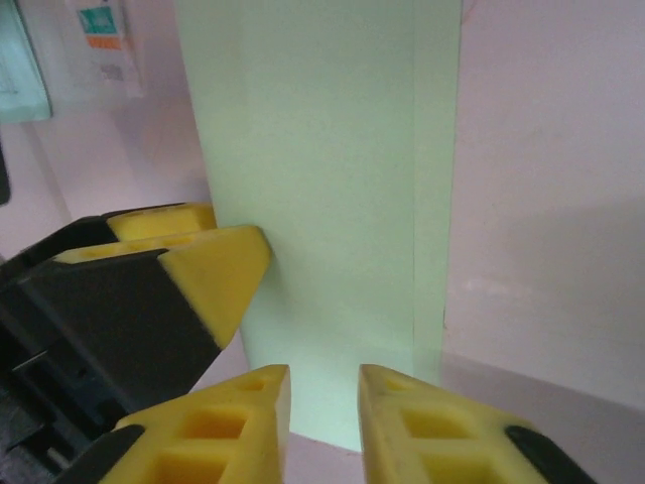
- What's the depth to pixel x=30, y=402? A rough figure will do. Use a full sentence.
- The depth of pixel x=30, y=402 is 11 centimeters.
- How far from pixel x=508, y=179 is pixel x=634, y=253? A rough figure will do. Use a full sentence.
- Going straight from pixel x=634, y=253 to pixel x=508, y=179 covers 3 centimeters.
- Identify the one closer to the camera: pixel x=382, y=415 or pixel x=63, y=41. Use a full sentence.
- Looking at pixel x=382, y=415 and pixel x=63, y=41, what sits nearer the lens is pixel x=382, y=415.
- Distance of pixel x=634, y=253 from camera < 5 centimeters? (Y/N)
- N.
